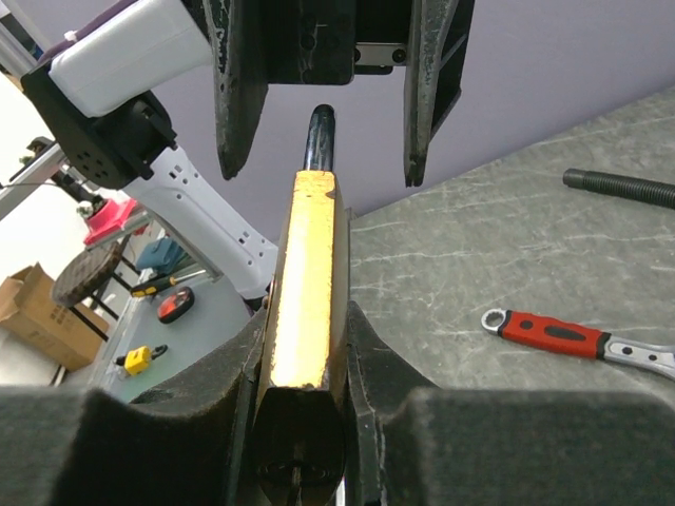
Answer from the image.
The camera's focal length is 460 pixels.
In terms of distance to the camera, between the spot at <612, 140> and the spot at <242, 198> the larger belongs to the spot at <242, 198>.
The distance from the camera to the spot at <100, 150> is 42cm.
Comparing how far the spot at <277, 122> and the spot at <41, 239> are from the camera, the nearer is the spot at <277, 122>.
The spot at <49, 337> is at a depth of 249cm.
